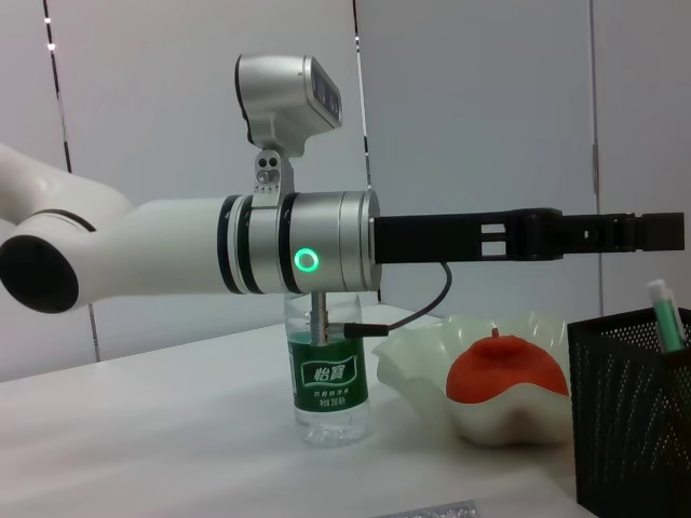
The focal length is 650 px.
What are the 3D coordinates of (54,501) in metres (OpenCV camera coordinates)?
(-0.208, 0.168, 0.459)

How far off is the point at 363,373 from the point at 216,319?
17.50 inches

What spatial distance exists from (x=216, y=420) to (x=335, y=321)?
17.5 cm

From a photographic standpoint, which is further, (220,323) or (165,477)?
(220,323)

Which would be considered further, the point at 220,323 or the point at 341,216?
the point at 220,323

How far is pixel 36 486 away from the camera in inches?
19.13

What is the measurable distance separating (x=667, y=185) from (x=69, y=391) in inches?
24.81

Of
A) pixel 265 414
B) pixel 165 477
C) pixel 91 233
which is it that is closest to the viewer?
pixel 91 233

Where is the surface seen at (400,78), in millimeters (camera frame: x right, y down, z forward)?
(64, -248, 891)

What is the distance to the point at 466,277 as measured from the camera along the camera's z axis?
0.831 meters

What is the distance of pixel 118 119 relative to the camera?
0.828 m

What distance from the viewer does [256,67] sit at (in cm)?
35.3

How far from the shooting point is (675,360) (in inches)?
12.27

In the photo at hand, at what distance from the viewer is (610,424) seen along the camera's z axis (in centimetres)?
35.1

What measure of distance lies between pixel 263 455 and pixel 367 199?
24.0cm

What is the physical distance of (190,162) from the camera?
0.874 metres

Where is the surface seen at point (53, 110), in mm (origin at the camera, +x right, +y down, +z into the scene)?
(-360, -181, 794)

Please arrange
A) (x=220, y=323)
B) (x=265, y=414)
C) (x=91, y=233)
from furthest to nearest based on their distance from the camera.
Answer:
(x=220, y=323), (x=265, y=414), (x=91, y=233)

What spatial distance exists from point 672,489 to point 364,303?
0.702 meters

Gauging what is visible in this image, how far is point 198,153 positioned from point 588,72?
0.499 meters

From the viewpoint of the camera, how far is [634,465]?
1.118 feet

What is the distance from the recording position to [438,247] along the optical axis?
1.178 feet

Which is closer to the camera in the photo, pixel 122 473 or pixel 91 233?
pixel 91 233
